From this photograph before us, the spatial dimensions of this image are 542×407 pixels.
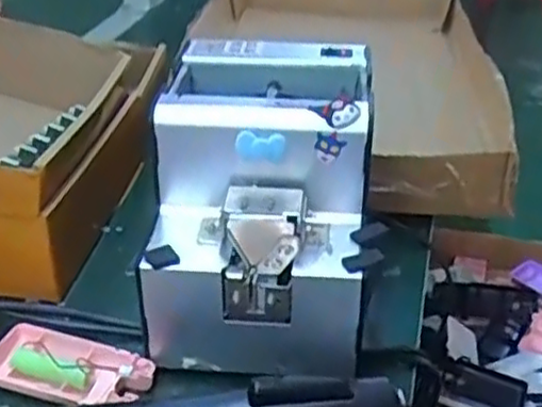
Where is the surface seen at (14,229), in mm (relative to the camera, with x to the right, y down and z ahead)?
(-159, 16, 471)

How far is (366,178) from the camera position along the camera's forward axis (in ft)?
1.40

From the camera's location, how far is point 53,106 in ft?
2.09

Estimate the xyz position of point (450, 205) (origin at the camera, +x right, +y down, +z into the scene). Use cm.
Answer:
(14.2, 0.1, 59.4)

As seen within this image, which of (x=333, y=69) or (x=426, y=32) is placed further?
(x=426, y=32)

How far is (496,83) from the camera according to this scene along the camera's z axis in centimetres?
73.5

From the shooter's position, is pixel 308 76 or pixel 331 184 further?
pixel 308 76

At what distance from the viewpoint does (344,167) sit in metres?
0.43

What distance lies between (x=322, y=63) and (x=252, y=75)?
0.149 ft

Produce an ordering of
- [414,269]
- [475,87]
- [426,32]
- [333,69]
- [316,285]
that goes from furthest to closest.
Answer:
[426,32] → [475,87] → [414,269] → [333,69] → [316,285]

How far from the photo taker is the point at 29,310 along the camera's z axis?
0.48 m

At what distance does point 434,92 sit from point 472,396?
13.23 inches

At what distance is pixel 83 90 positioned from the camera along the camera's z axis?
0.62m

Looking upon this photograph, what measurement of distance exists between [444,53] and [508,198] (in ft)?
1.32

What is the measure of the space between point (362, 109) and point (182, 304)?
0.485ft

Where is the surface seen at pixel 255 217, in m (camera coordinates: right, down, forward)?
(-0.009, 0.008, 0.405)

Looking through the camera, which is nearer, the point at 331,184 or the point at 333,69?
the point at 331,184

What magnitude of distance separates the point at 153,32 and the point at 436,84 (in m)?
0.37

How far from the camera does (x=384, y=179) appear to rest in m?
0.59

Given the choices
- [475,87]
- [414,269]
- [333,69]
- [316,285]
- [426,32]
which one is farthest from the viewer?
[426,32]

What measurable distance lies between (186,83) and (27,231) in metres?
0.14

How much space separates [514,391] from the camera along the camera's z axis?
815 millimetres

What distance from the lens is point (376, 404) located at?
395mm
